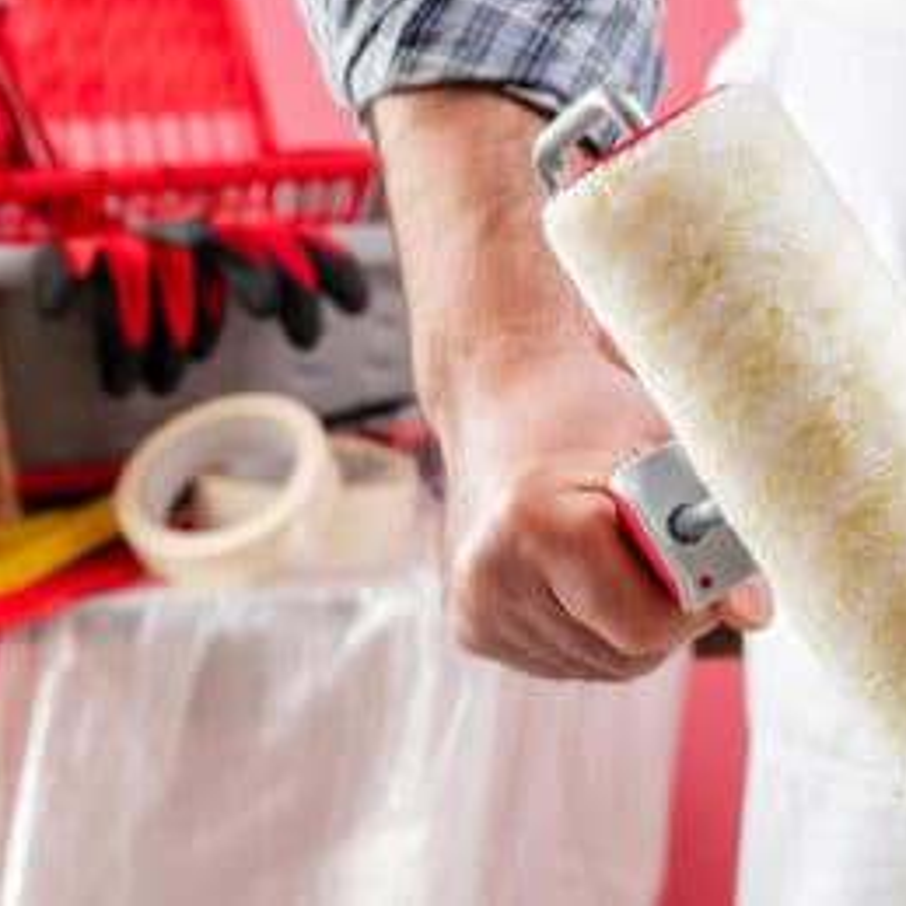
Operator: Is the breadth of the roll of masking tape at [239, 456] smaller than 0.5 ft? Return JSON.
Robot: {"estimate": true}
Operator: please estimate depth for the red tool crate at [120, 166]
[feet] Return JSON.
Robot: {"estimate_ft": 7.9}
Operator: Let me know the depth of the roll of masking tape at [239, 456]. [feet] Return JSON.
Robot: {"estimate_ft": 7.1}
